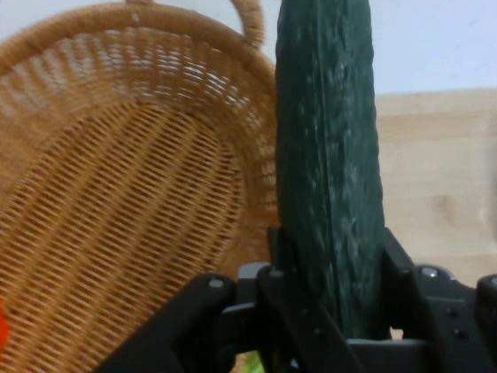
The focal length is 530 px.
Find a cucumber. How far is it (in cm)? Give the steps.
Location: (328, 178)
Endpoints: (276, 147), (376, 140)
Span in the image = sqrt((376 - 276)^2 + (147 - 140)^2) = 100 px
Actual span: about 3.0 cm
Distance from the camera = focal length * actual span / span in the image = 530 * 3.0 / 100 = 15.9 cm
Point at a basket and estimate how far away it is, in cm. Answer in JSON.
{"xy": [115, 125], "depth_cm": 43.5}
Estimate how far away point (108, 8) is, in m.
0.400
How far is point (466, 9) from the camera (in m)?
0.490
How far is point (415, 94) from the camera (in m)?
0.455
